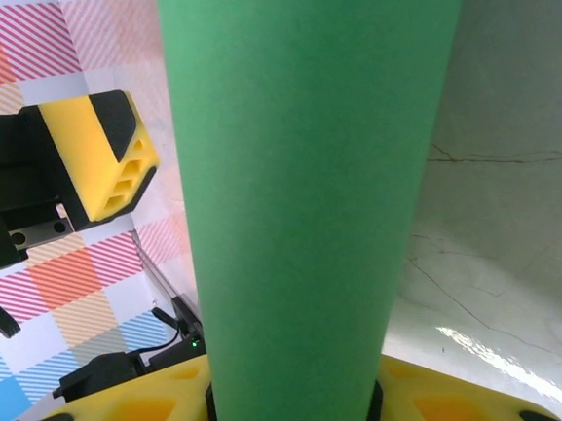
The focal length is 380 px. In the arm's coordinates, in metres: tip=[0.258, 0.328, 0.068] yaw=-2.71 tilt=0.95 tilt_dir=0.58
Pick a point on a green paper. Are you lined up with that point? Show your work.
Green paper: at (305, 94)
Where the gripper would land if lowered straight down: (440, 277)
Offset right in the picture ≈ 0.014 m (measured parallel to the ground, though from here the point appears left of the landing spot)
Offset up in the picture ≈ 0.069 m
Picture right, in the arm's axes = (cos(yaw), sin(yaw)) = (cos(-2.71), sin(-2.71)) = (-0.908, -0.418)
Picture up, in the arm's axes = (-sin(yaw), cos(yaw)) = (0.418, -0.908)
Move = offset right * picture right + offset up * picture up = 0.014 * (-0.908, -0.418) + 0.069 * (0.418, -0.908) = (0.016, -0.069) m
New position = tip + move = (0.258, 0.328) + (0.016, -0.069) = (0.274, 0.259) m
Length of the move = sqrt(0.016^2 + (-0.069)^2) = 0.071 m
Lined up (within 0.02 m)? 0.071 >= 0.02, so no
